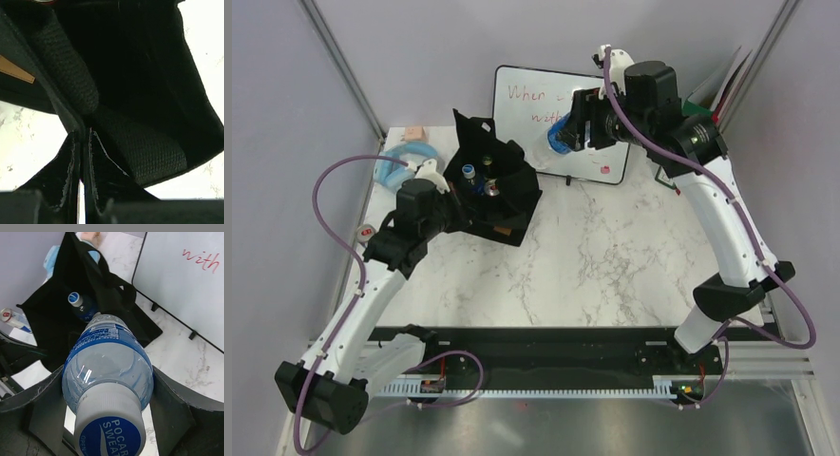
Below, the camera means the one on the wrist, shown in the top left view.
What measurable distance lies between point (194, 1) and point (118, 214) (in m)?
0.554

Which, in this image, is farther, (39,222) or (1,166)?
(1,166)

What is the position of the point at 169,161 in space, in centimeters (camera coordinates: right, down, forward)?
(3.1, 2.7, 17.3)

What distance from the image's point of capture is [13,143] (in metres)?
0.355

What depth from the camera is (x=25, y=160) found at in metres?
0.363

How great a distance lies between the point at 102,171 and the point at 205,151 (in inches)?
4.40

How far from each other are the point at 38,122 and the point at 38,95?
0.034 metres

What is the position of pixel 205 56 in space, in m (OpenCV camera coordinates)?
(0.159, -0.096, 0.539)

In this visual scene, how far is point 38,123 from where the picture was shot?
373 millimetres

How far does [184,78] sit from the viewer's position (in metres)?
0.198

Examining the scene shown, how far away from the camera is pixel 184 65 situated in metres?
0.194

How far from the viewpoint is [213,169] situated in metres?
0.533

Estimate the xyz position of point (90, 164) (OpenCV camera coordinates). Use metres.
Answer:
(-0.007, 0.017, 0.102)

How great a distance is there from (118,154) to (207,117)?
0.214 feet

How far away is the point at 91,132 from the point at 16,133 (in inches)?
9.50

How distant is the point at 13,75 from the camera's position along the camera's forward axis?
35.2cm

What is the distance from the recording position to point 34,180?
0.087 m

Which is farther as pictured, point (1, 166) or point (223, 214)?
point (1, 166)

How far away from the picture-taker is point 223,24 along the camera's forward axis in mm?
570

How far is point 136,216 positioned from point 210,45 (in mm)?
555
